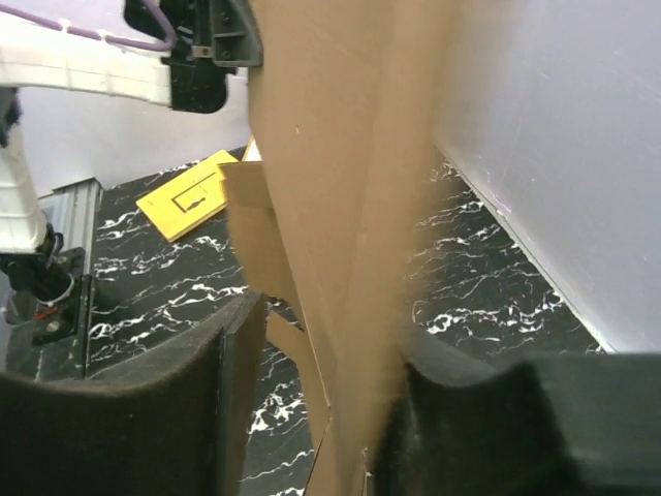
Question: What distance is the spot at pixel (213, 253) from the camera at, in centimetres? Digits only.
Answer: 72.7

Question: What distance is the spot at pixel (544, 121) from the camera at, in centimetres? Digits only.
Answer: 55.6

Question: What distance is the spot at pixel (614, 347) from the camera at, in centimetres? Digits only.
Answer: 53.2

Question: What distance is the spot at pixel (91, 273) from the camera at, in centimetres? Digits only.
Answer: 73.6

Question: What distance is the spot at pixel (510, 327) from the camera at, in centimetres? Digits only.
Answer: 56.8

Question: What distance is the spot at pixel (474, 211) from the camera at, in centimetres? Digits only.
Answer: 71.0

